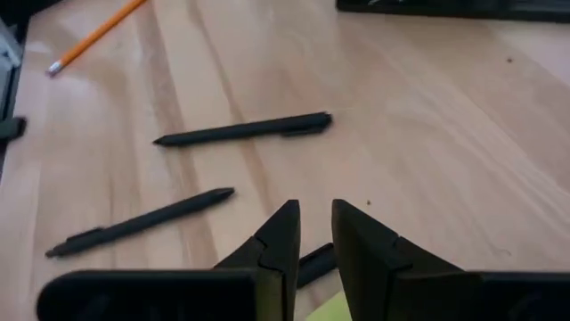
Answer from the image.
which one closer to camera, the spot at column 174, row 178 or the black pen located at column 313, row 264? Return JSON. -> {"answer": "black pen located at column 313, row 264"}
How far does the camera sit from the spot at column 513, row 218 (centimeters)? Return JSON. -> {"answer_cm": 14.7}
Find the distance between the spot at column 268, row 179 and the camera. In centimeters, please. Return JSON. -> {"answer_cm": 19.4}
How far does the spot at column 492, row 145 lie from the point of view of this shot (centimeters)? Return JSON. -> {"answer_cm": 16.6}
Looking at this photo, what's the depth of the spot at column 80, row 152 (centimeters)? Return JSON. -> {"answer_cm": 25.3}
